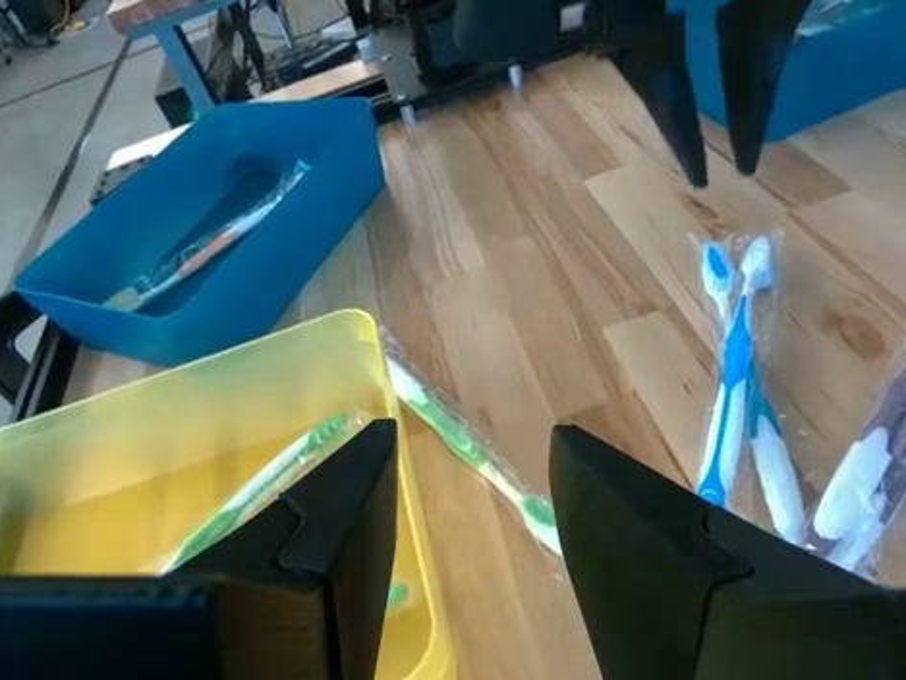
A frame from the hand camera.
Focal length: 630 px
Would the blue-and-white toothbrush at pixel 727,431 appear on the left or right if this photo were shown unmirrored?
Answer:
right
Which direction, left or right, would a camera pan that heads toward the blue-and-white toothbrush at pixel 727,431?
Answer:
right
